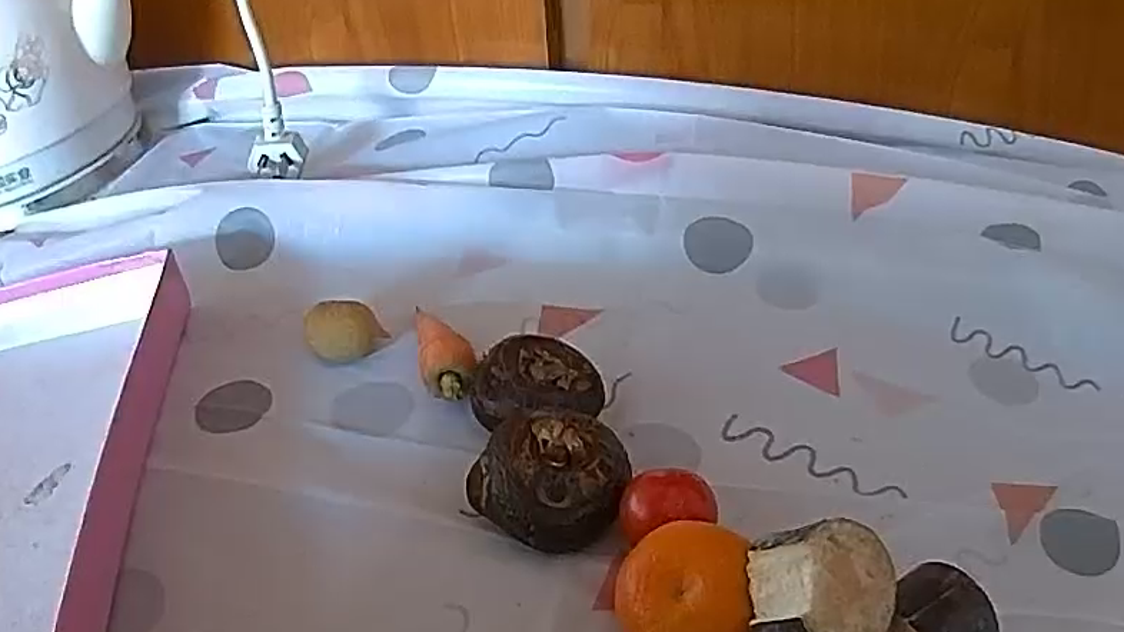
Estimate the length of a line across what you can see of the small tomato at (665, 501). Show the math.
Physical span: about 2.8 cm
Edges: (619, 515), (711, 488)
Apparent span = sqrt((711 - 619)^2 + (515 - 488)^2) = 96 px
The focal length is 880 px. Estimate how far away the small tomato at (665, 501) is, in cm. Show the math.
Depth = focal length * physical span / apparent span = 880 * 2.8 / 96 = 25.7 cm
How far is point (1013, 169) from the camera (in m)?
0.449
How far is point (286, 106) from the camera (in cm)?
52.2
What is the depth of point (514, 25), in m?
0.499
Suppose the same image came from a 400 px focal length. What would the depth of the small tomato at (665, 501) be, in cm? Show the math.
Depth = focal length * physical span / apparent span = 400 * 2.8 / 96 = 11.7 cm
